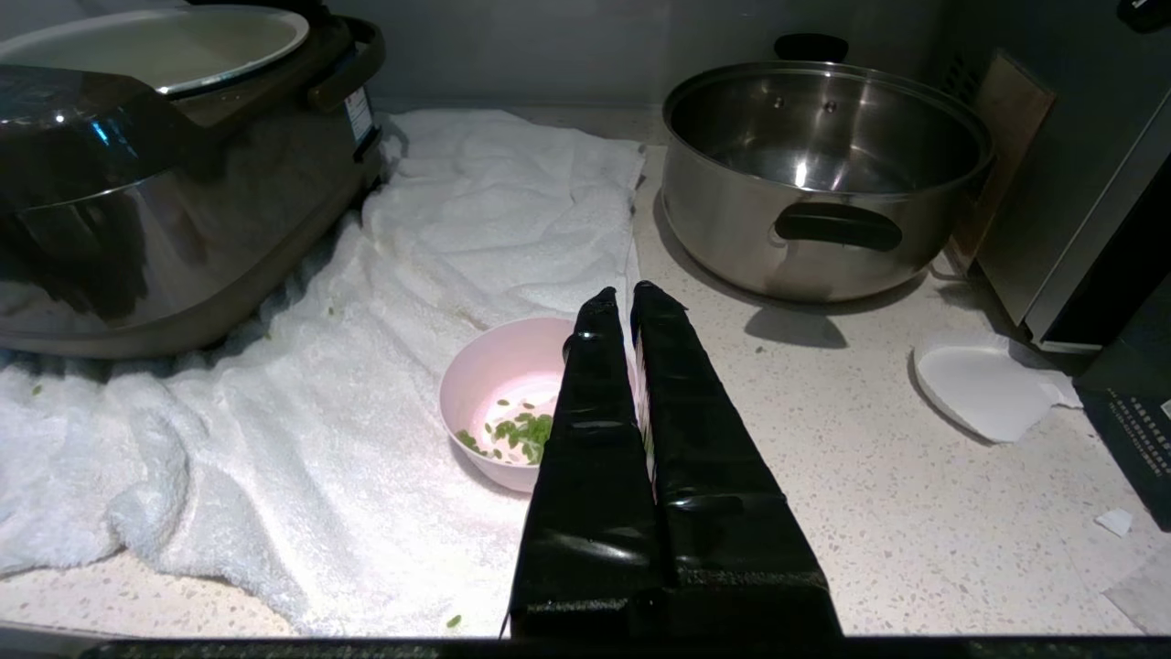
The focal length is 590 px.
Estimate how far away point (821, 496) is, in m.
0.350
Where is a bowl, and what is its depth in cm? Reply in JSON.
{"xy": [501, 378], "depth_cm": 39.3}
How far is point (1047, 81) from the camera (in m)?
0.407
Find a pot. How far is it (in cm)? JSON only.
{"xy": [827, 156], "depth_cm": 55.9}
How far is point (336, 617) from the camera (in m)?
0.296
